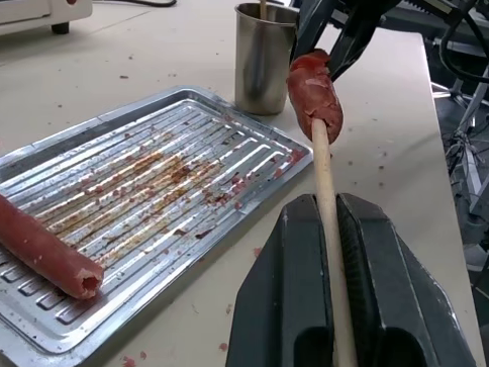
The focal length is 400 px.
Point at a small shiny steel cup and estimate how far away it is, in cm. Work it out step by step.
Position in the image: (265, 40)
Endpoints: (266, 20), (266, 114)
Size in pixels = 114 - 20 = 94 px
Physical size ~ 8.5 cm
Depth = focal length * physical size / size in pixels = 400 * 8.5 / 94 = 36.2 cm
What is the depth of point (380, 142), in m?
0.367
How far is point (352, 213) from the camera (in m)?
0.082
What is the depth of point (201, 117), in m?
0.333
